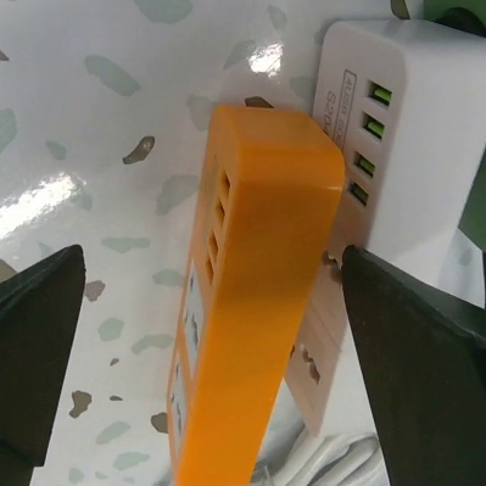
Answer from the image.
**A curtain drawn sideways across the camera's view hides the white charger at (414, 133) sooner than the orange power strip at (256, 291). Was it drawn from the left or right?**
right

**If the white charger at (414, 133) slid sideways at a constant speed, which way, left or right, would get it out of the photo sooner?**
right

